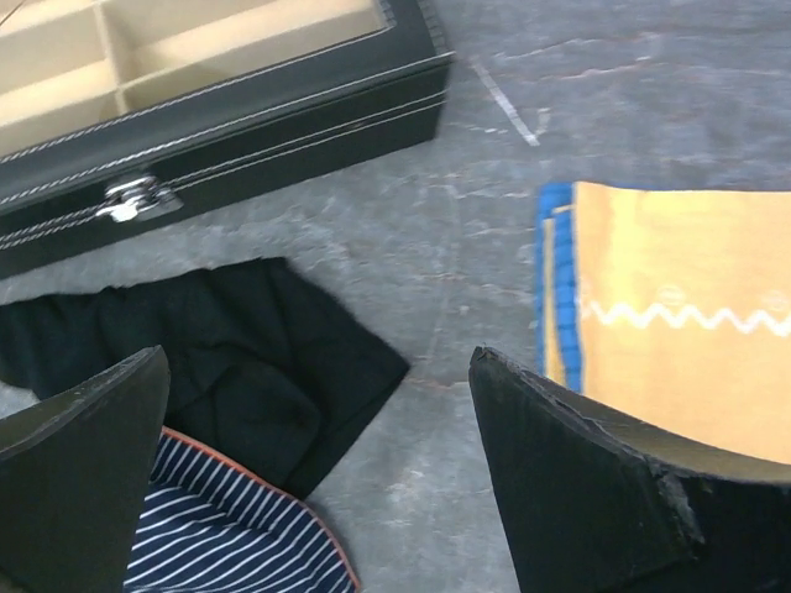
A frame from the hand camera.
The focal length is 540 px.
The horizontal direction the black stitched box at (x=36, y=126) must move in the image to reach the striped underwear at (x=232, y=538) is right.
The striped underwear at (x=232, y=538) is the target; the vertical direction the black stitched box at (x=36, y=126) needs to travel in the image is down.
